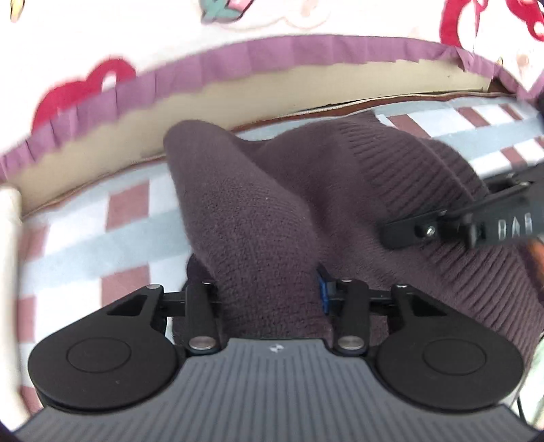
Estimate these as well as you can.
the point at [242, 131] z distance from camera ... 14.4 in.
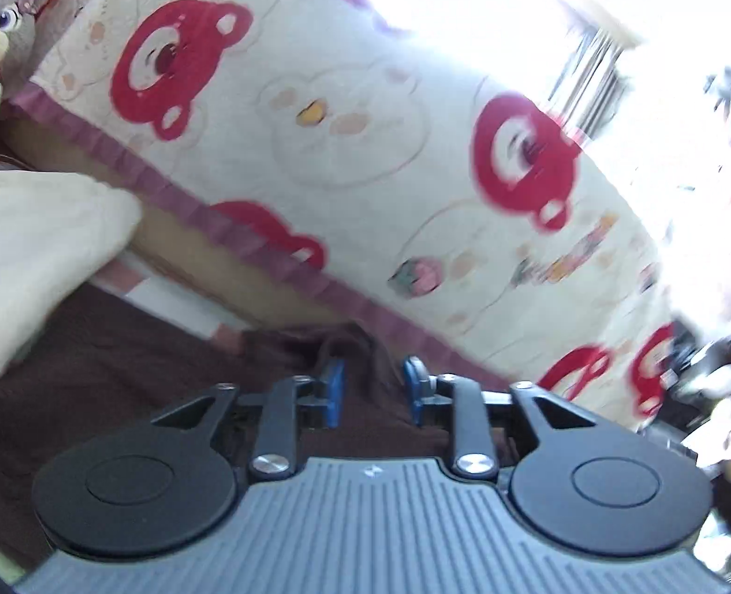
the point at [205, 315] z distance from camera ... 18.7 in.
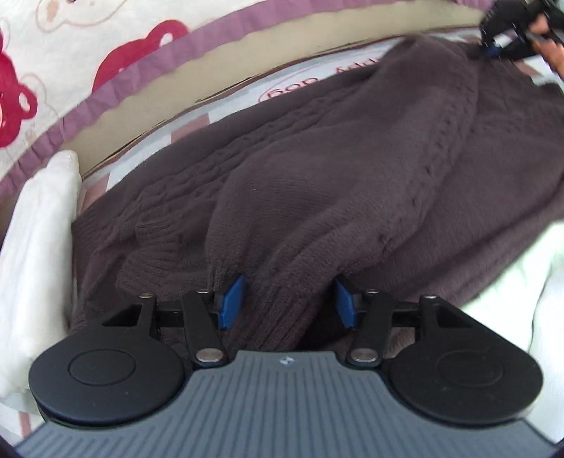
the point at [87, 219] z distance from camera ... 11.3 in.
